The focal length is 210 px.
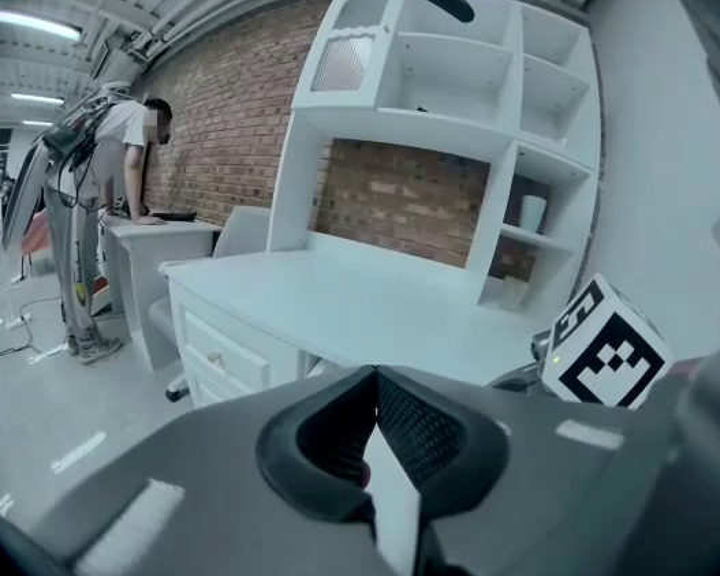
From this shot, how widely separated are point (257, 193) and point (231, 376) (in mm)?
1035

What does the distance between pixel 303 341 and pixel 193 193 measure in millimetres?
1703

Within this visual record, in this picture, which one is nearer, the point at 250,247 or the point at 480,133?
the point at 480,133

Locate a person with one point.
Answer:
(135, 168)

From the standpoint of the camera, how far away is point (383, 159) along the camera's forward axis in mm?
814

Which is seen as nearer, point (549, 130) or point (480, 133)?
point (480, 133)

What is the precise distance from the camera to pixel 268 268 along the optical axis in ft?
1.865

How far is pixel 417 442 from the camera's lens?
0.254 ft

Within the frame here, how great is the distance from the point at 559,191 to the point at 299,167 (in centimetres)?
99.7

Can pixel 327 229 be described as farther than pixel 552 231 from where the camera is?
Yes

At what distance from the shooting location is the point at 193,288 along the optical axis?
364 mm

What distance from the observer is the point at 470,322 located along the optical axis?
447 mm

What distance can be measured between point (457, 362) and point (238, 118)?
5.516ft

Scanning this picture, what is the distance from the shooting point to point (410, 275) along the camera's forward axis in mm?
818

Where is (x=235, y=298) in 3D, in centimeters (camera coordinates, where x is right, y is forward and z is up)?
(-23.4, 36.4, -2.2)

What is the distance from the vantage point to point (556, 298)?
1.588ft

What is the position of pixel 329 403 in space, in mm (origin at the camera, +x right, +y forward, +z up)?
(-12, 75, -45)

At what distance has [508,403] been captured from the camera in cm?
6.0
